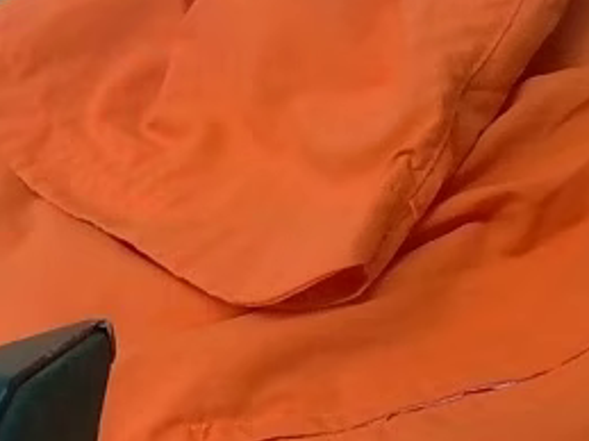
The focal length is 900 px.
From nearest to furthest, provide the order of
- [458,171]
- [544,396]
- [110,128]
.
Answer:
1. [544,396]
2. [458,171]
3. [110,128]

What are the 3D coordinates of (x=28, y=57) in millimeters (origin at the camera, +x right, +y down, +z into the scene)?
(-101, -61, 350)

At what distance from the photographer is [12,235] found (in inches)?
12.06

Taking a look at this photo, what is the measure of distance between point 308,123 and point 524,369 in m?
0.122

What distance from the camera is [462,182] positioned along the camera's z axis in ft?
0.861

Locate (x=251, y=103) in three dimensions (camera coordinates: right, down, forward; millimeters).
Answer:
(-15, -41, 323)

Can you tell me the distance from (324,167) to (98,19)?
0.134 meters

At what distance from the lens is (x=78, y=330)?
0.322 ft

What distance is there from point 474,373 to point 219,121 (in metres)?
0.146

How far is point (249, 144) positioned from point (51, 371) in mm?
227

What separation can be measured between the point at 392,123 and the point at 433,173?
27 millimetres

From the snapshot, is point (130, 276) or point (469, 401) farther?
point (130, 276)

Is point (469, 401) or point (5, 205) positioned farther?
point (5, 205)

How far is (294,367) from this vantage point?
0.231 metres

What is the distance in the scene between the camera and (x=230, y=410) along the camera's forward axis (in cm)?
22.4

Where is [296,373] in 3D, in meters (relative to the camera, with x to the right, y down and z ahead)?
(0.001, 0.040, 0.230)

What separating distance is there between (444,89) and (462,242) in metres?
0.047

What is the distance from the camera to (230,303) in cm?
24.4

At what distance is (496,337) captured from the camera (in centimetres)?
22.6

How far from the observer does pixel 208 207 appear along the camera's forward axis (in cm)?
28.6

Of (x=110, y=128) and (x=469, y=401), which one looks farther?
(x=110, y=128)

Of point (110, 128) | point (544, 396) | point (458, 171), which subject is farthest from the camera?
point (110, 128)

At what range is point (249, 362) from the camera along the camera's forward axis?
0.230m
